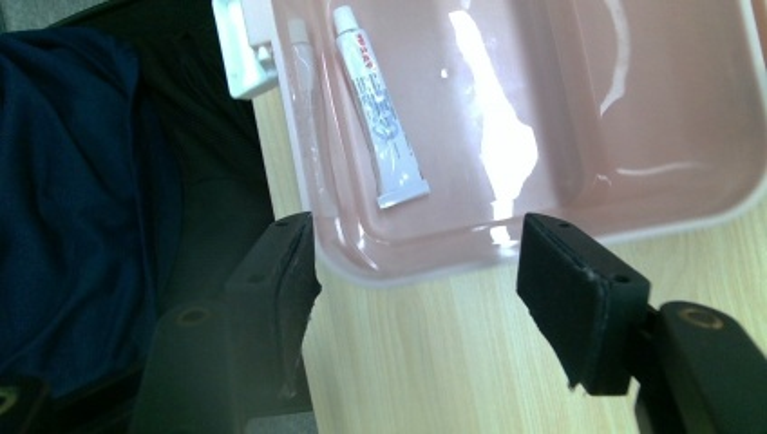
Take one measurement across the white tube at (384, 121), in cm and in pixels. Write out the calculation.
Physical size ≈ 10.9 cm
Endpoints: (361, 30), (404, 200)
Size in the image = sqrt((404 - 361)^2 + (200 - 30)^2) = 175 px
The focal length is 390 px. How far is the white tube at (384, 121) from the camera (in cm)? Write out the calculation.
Distance from the camera = focal length * physical size / size in the image = 390 * 10.9 / 175 = 24.3 cm
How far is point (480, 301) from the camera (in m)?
0.26
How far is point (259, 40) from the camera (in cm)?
13.7
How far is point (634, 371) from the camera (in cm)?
7.1
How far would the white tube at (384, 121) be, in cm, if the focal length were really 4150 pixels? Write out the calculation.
Distance from the camera = focal length * physical size / size in the image = 4150 * 10.9 / 175 = 258.5 cm
